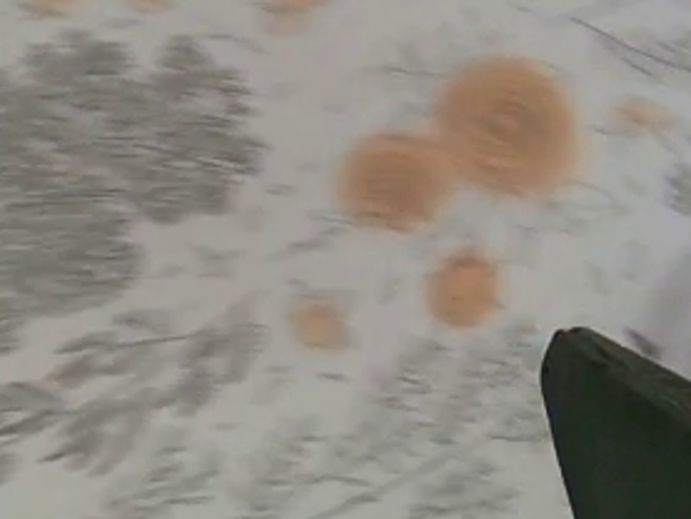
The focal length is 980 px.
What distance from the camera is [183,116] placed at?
292 mm

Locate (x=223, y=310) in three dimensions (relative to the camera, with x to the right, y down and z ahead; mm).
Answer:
(-35, 15, 280)

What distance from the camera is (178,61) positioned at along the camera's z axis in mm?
296

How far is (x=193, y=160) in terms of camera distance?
28.9 cm

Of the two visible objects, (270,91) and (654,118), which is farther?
(654,118)

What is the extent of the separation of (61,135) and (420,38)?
0.383 feet

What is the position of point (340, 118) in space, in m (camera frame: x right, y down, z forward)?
(-0.002, -0.043, 0.301)

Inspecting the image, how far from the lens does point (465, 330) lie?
11.50 inches

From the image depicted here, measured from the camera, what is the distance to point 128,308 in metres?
0.275

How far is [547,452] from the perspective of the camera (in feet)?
0.945

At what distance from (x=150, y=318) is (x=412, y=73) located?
0.368ft

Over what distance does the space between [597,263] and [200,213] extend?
12.1cm

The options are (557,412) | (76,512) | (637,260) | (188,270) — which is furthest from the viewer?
(637,260)

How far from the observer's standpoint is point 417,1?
316 mm

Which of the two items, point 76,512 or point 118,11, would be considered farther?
point 118,11

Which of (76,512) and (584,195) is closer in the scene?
(76,512)

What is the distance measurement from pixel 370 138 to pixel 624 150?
8.1cm

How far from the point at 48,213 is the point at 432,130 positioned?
0.119 metres

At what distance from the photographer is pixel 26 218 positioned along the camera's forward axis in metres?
0.275

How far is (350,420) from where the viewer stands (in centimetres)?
27.9

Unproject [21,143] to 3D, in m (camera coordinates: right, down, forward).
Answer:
(-0.096, -0.034, 0.280)

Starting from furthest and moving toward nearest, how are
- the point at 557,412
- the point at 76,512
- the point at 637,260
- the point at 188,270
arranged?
the point at 637,260 > the point at 188,270 > the point at 76,512 > the point at 557,412

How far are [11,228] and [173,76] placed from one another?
6.7cm
